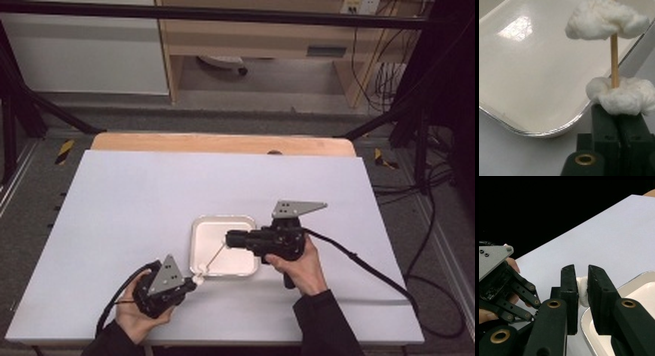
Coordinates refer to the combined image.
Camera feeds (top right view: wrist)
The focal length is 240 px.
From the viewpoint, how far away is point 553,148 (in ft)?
0.464

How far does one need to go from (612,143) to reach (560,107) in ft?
0.274

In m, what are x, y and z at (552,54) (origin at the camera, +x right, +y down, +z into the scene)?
(-0.010, -0.025, 0.187)

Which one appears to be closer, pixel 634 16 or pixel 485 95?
pixel 634 16

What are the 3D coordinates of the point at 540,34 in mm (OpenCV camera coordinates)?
(-21, -43, 204)

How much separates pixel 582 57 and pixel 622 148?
0.362ft

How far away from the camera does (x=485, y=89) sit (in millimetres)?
175

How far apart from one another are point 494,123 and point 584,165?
106 mm

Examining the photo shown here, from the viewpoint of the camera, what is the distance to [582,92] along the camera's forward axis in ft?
0.528

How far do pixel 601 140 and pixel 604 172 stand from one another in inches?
0.54

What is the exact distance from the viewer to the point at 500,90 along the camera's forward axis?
0.567 feet

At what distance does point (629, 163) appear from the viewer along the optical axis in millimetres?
72

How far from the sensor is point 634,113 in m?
0.090

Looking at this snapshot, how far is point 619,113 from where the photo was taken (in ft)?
0.302

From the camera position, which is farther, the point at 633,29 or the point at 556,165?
the point at 556,165

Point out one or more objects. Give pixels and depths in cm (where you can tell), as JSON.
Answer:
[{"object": "thin wooden skewer", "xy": [615, 61]}, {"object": "white cotton wad", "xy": [624, 94], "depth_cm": 8.8}]

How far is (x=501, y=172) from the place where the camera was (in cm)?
13.7

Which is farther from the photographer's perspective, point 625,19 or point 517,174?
point 517,174
